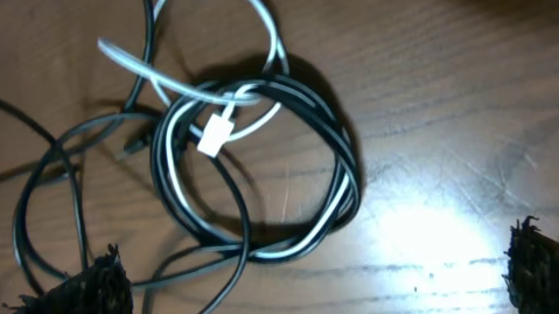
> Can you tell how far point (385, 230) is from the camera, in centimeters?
20.8 centimeters.
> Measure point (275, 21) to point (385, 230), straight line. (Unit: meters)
0.127 meters.
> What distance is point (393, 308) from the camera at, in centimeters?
22.1 centimeters.
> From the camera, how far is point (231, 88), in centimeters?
20.4 centimeters.
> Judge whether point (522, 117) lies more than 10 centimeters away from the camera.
Yes.
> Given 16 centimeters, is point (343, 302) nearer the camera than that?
No.
